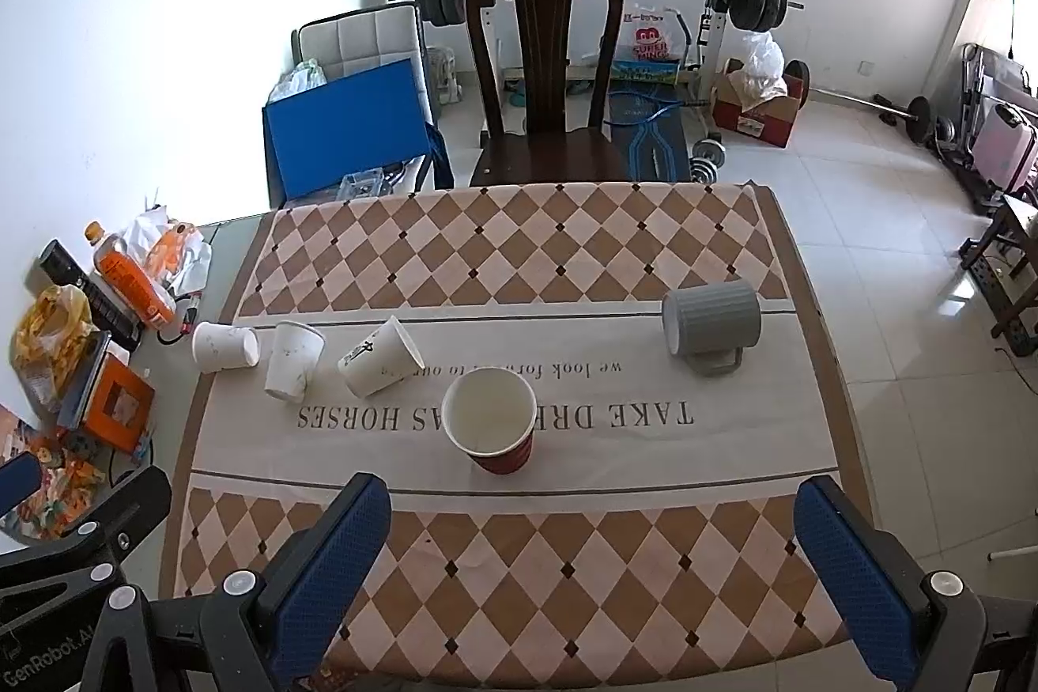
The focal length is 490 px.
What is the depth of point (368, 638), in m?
0.410
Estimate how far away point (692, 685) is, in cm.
93.8
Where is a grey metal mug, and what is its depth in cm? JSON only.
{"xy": [715, 320], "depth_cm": 55.0}
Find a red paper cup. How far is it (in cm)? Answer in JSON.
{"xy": [486, 406], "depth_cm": 46.5}
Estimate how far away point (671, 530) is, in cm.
49.3
